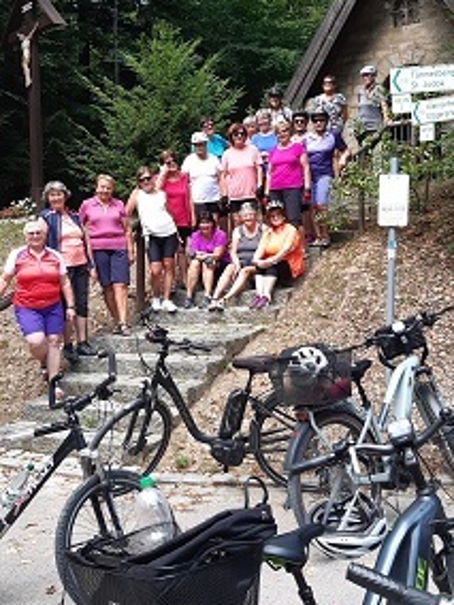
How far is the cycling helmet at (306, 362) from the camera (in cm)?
475.8
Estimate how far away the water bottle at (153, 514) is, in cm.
279.5
